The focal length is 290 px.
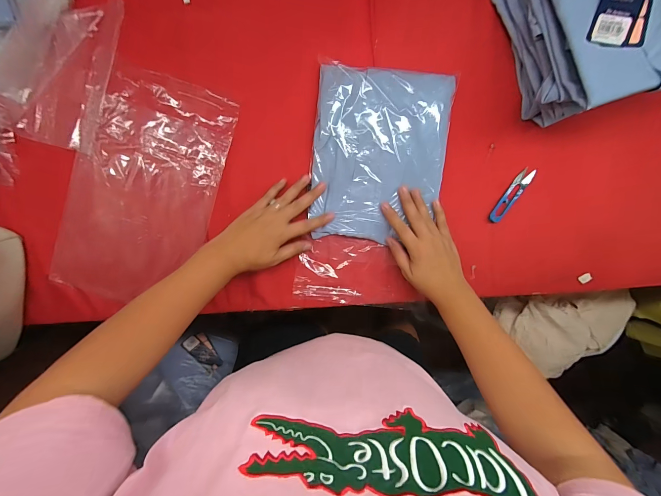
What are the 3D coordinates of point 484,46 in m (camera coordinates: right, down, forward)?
(0.240, -0.314, 0.458)

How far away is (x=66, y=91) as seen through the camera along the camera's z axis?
0.47 metres

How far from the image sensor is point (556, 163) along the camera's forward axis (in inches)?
19.24

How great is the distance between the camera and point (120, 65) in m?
0.45

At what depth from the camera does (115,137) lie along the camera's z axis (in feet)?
1.53

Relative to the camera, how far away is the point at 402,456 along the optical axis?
8.50 inches

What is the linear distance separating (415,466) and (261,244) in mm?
325

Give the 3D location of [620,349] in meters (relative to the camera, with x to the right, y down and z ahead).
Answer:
(1.267, 0.443, 1.280)

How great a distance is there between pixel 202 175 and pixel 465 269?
47.3 centimetres

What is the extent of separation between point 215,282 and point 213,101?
27.7 cm

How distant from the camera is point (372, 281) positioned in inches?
19.94

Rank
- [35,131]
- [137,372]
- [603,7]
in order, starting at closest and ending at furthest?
[137,372], [603,7], [35,131]

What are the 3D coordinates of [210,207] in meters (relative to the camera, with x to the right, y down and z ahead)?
(-0.198, -0.066, 0.482)

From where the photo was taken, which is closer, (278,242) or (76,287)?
(278,242)

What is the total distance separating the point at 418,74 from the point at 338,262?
1.025 feet

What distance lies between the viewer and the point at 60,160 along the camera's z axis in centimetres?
46.2

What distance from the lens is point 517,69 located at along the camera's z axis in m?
0.46

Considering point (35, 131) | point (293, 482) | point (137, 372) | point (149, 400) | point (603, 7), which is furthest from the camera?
point (149, 400)

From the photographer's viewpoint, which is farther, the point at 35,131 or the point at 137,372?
the point at 35,131

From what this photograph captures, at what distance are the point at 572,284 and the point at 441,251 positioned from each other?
0.27 meters

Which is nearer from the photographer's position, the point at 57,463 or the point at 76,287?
the point at 57,463

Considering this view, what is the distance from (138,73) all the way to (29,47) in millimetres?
155

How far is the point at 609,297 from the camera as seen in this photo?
715 mm
